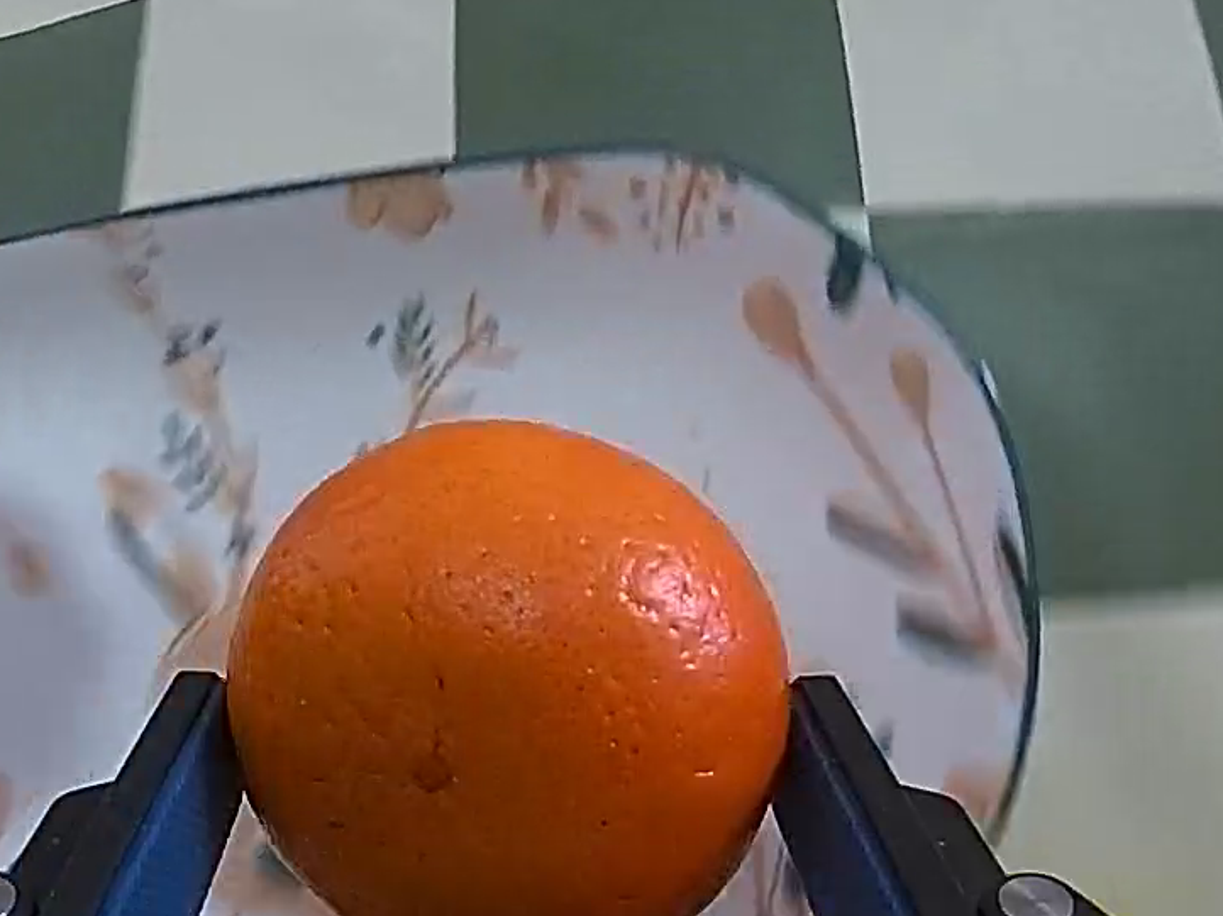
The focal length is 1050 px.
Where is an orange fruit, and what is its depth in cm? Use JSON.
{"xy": [505, 661], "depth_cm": 9.3}
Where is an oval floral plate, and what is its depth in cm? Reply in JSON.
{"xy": [129, 393], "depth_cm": 20.4}
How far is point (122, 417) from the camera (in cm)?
20.4
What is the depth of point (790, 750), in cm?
10.3
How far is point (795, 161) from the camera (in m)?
0.185
